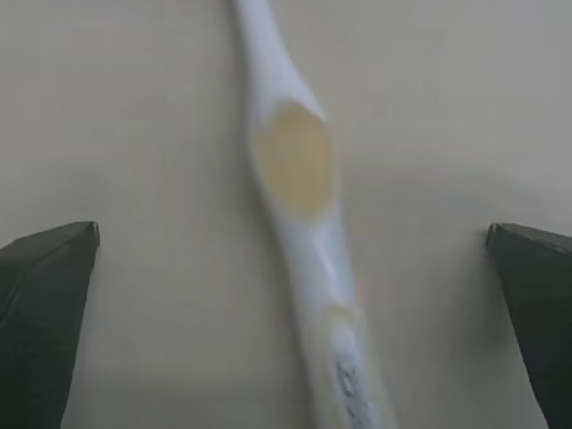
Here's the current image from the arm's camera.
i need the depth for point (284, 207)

It's 0.098 meters away.

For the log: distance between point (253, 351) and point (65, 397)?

approx 0.030 meters

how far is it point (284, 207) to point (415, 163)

Looks like 0.028 meters.

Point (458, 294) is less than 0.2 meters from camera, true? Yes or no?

yes

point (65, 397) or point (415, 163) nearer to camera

Point (65, 397) sits closer.

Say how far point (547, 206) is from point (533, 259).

About 0.023 meters.

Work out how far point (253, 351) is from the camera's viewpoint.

Depth: 0.098 meters.

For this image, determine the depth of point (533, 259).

Maybe 0.090 meters.

